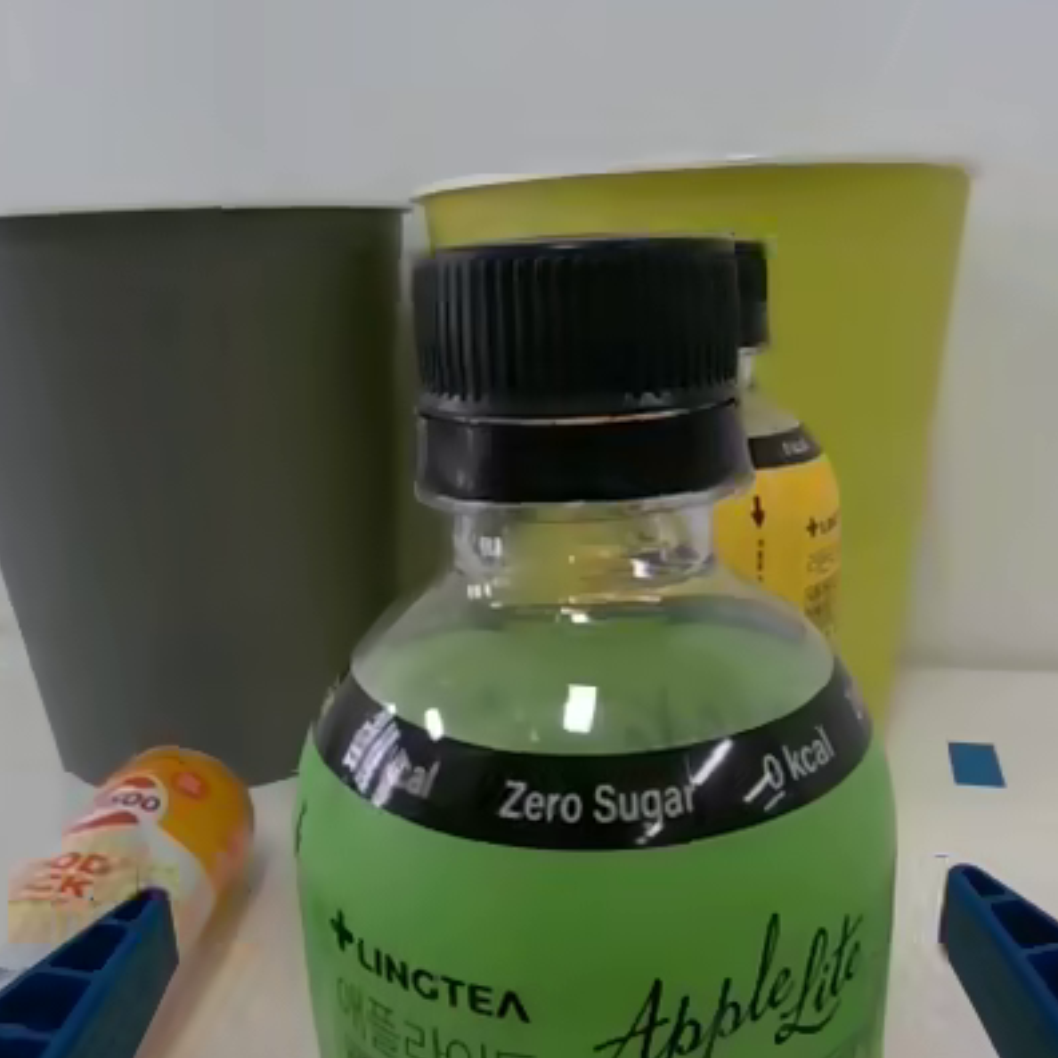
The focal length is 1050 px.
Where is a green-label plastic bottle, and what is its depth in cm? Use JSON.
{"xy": [605, 1032], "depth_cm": 8.5}
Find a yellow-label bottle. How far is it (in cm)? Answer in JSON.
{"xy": [792, 506], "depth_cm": 20.9}
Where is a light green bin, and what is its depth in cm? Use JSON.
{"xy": [869, 362], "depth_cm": 33.5}
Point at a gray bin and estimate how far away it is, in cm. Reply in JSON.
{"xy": [191, 471], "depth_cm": 37.8}
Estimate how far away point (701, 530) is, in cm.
9.5
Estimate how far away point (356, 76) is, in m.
0.458
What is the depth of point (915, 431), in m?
0.367
